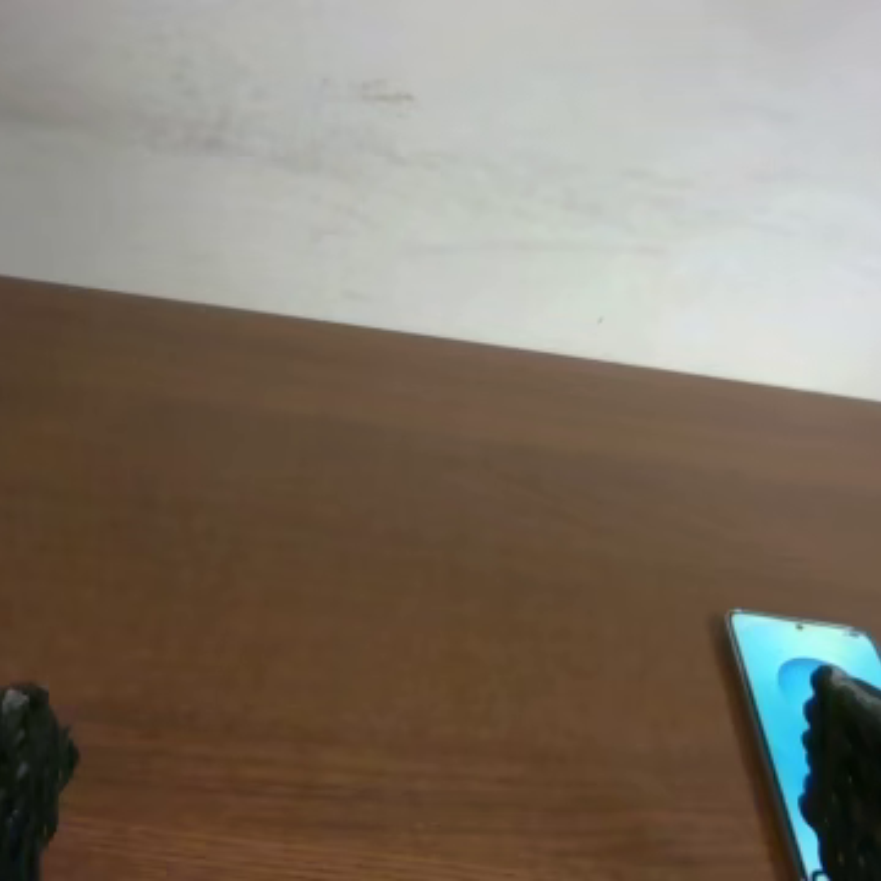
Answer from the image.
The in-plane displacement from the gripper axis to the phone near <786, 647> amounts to 15.6 centimetres to the right and 16.9 centimetres down.
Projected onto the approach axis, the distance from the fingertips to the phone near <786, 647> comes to 21.1 centimetres.
